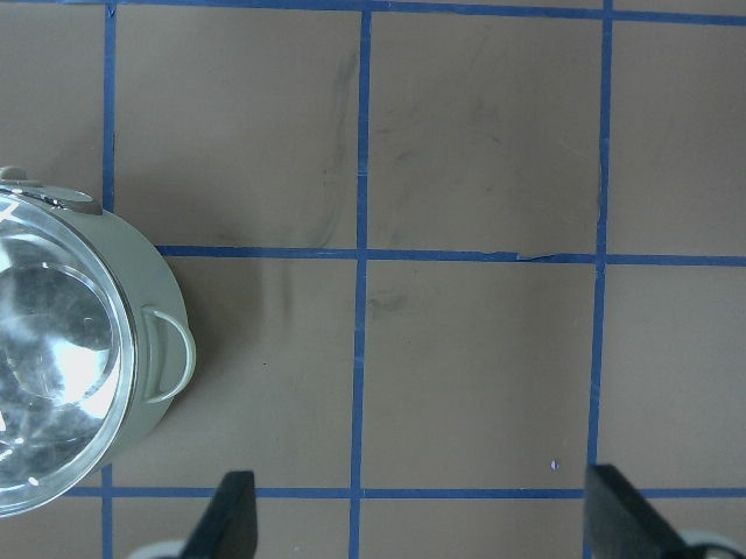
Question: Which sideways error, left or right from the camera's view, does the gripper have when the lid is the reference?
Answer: right

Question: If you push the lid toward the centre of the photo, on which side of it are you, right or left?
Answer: left

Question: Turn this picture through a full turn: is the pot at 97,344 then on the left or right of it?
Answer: left

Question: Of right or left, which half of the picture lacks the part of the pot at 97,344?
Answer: right

